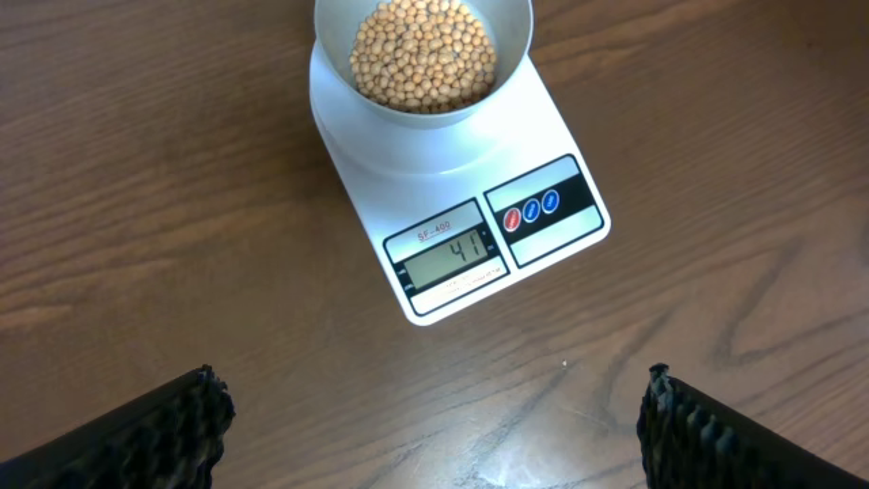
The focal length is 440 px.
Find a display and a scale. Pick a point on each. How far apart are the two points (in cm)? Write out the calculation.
Display: at (459, 251), depth ≈ 28.7 cm
Scale: at (475, 196), depth ≈ 28.9 cm
Gap across the image ≈ 3.8 cm
Depth gap = 28.9 - 28.7 = 0.2 cm
Total distance = √(gap across the image² + depth gap²) = √(3.8² + 0.2²) = 3.8 cm
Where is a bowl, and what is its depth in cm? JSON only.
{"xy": [340, 31], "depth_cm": 25.6}
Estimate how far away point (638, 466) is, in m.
0.288
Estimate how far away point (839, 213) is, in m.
0.322
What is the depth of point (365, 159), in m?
0.269
